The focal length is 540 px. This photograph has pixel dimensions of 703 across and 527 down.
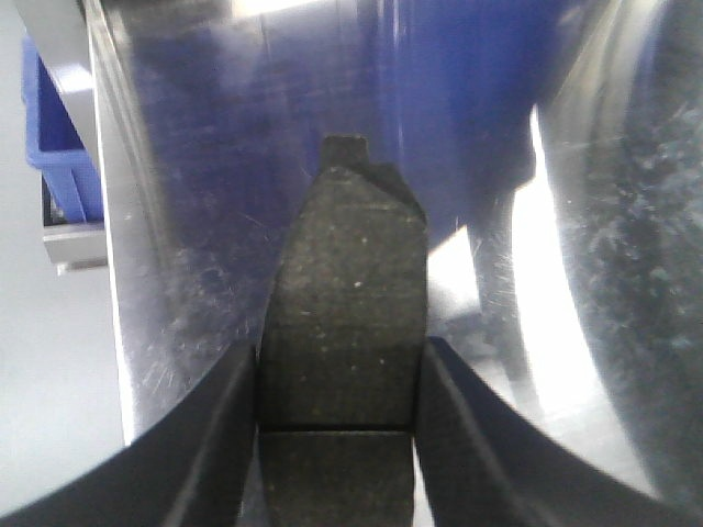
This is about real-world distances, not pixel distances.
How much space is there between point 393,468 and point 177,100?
1.116 ft

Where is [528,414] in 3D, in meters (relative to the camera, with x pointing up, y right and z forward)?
(-0.095, 0.102, 0.294)

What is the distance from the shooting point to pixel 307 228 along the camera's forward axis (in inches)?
4.57

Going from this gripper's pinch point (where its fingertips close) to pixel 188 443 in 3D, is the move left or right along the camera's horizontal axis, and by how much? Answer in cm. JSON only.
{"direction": "left", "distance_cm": 2.1}

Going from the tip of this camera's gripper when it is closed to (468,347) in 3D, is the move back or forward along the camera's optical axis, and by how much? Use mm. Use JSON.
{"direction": "forward", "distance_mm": 190}

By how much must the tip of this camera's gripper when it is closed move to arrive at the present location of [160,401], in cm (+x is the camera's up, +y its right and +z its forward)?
(-5.3, -9.2, 15.9)

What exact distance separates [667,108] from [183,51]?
0.384 m

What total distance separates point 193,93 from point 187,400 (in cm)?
34.7

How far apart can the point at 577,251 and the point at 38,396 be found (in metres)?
1.035

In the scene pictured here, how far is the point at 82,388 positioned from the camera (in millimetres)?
1051

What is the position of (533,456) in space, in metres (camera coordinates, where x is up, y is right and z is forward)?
(-0.029, 0.026, 0.073)

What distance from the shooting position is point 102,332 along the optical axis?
1.108 meters

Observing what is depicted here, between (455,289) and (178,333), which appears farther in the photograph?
(455,289)

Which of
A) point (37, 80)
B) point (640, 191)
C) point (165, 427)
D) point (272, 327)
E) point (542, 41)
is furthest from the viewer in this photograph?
point (37, 80)

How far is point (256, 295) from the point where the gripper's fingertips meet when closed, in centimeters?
20.1

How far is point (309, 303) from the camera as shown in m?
0.111

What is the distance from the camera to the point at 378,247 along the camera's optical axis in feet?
0.377

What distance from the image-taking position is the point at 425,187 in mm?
370

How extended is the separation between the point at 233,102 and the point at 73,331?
2.930 ft

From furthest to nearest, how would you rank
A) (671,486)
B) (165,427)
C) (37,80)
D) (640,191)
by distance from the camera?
(37,80) > (640,191) > (671,486) > (165,427)

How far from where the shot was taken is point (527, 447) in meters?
0.076

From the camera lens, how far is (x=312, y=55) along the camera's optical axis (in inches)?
17.00

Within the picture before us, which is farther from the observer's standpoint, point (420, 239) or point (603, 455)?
point (603, 455)

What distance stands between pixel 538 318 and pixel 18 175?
4.185 feet

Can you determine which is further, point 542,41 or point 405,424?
point 542,41

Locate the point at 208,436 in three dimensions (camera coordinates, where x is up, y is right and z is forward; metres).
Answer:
(-0.028, -0.019, 0.078)

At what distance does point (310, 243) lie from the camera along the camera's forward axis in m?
0.115
